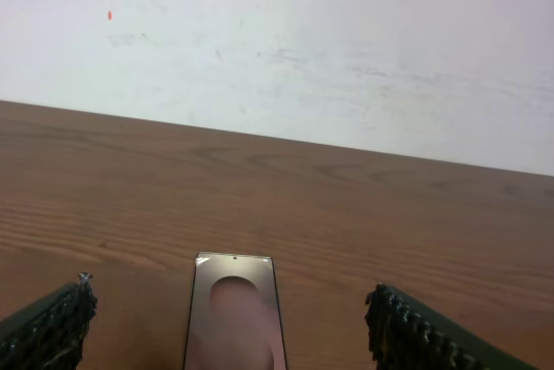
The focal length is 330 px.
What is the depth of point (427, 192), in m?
0.519
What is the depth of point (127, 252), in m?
0.328
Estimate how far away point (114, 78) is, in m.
0.567
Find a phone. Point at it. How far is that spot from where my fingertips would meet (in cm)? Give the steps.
Where the fingertips would meet: at (227, 303), depth: about 9.5 cm
Phone: at (234, 339), depth: about 26.5 cm
Forward = object depth - fingertip depth = 26.5 - 9.5 = 17.0 cm
Right of the fingertips: about 0.4 cm
Down from the fingertips: about 8.9 cm
Straight-line distance = sqrt(forward^2 + right^2 + down^2) = sqrt(17.0^2 + 0.4^2 + 8.9^2) = 19.2 cm
